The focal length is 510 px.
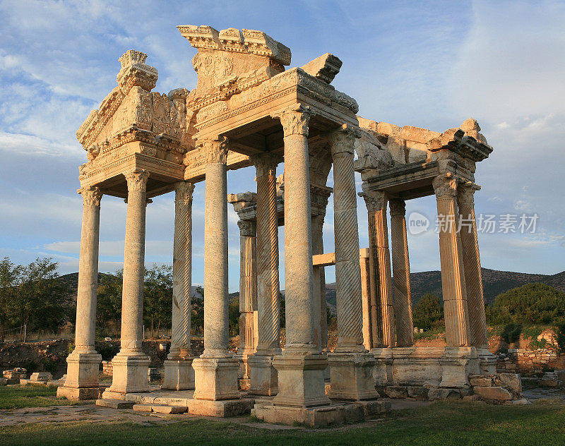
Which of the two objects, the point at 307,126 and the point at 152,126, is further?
the point at 152,126

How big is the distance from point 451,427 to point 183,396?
7.57m

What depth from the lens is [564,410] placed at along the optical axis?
1328 cm

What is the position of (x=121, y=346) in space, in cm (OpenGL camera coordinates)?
(-547, -422, -1728)

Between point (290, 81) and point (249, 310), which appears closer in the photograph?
point (290, 81)

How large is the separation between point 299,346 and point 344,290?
2233 millimetres

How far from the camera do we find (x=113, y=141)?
61.7 ft

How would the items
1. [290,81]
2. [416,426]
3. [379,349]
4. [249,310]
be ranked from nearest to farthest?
[416,426]
[290,81]
[379,349]
[249,310]

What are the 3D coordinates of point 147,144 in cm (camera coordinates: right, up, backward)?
(-487, 283, -1825)

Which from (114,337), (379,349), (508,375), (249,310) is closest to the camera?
(508,375)

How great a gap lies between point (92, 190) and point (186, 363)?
25.4ft

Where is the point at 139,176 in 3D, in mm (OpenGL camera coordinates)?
(-5071, 1665, -17984)

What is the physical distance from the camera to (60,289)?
141 feet

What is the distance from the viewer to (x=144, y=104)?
18.2 m

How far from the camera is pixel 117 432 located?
10.2m

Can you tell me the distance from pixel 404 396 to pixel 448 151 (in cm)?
945

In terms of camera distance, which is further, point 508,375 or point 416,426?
point 508,375

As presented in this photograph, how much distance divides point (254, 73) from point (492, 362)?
530 inches

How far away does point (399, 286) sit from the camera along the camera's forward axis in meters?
21.6

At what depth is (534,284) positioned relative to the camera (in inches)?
2191

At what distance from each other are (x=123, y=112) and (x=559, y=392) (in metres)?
20.6

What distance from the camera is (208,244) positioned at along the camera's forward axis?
559 inches

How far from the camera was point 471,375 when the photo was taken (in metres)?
17.4
